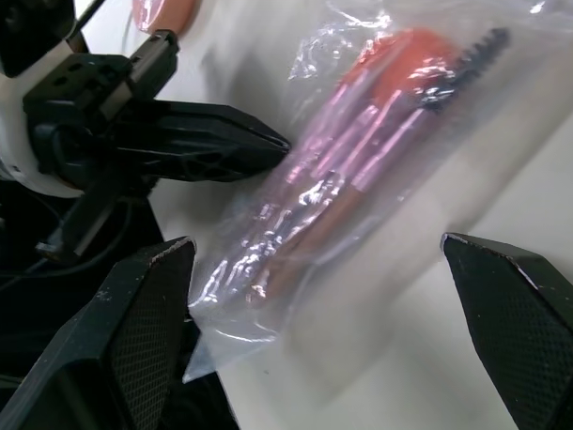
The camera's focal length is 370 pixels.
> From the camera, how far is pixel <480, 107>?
Its depth is about 10 cm.
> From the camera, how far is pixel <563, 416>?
Its depth is about 6 cm.
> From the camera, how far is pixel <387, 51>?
Its depth is about 11 cm.
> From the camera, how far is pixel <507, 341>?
Its depth is about 7 cm.
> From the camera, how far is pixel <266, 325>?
Its depth is about 15 cm.
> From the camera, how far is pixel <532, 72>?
Its depth is about 9 cm.
